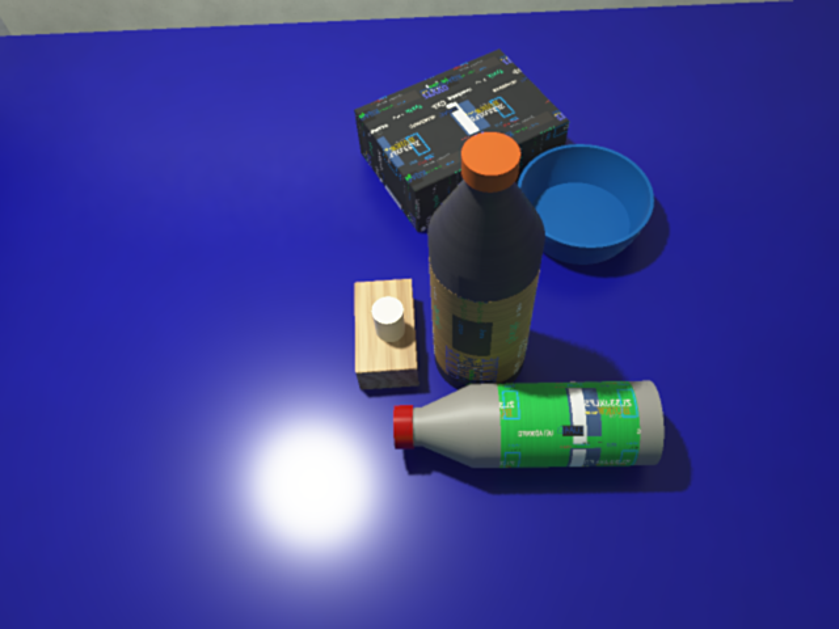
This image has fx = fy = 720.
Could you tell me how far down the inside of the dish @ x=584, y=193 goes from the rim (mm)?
35
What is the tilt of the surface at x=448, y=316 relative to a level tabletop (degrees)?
90
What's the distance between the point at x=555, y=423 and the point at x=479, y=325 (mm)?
82
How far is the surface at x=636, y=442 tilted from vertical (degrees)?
41
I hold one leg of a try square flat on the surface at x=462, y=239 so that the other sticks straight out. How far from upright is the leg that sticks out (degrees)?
64
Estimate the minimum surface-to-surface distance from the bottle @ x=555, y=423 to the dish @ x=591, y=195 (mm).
114
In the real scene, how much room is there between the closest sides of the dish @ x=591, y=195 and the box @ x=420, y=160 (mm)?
6
